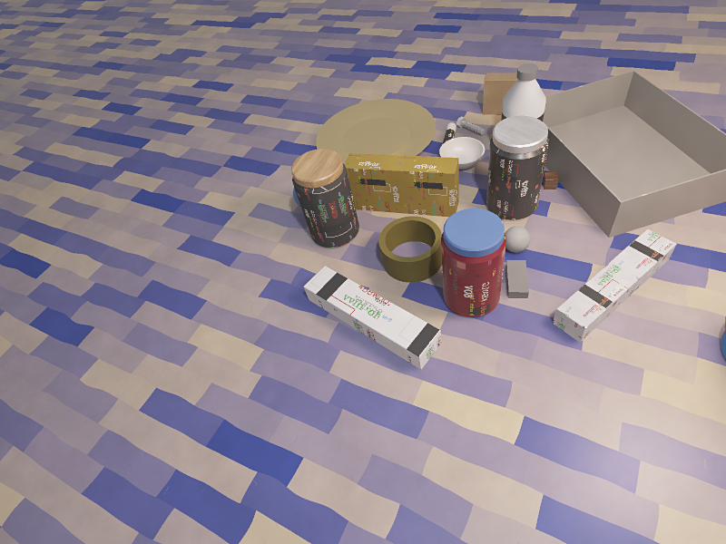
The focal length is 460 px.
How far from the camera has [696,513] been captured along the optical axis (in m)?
0.465

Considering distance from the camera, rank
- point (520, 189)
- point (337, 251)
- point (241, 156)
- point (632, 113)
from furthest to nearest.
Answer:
point (241, 156), point (632, 113), point (337, 251), point (520, 189)

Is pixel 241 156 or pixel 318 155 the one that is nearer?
pixel 318 155

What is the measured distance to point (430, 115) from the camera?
3.129 feet

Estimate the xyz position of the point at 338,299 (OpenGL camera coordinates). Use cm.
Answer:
(-3.4, -4.0, -66.4)

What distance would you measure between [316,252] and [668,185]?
0.579 m

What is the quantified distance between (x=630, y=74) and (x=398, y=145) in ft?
1.431

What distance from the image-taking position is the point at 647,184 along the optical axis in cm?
75.4

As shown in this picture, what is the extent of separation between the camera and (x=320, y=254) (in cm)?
77.6

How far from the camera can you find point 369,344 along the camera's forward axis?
0.650 m

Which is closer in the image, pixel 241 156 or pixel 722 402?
pixel 722 402

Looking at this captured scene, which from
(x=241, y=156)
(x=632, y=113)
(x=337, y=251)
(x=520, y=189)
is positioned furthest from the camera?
(x=241, y=156)

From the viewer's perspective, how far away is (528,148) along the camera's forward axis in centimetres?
64.7

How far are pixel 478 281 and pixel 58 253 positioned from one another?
0.789m

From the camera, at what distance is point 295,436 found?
58.2cm

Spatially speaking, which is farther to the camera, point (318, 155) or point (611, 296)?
point (318, 155)

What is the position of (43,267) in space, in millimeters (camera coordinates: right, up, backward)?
(-597, 8, -868)

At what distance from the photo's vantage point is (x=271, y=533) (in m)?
0.516

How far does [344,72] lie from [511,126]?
0.620m

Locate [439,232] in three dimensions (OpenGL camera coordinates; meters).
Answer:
(0.115, 0.059, -0.698)

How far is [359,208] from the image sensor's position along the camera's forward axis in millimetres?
827

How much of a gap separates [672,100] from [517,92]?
0.916 ft

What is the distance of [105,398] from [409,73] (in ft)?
3.026
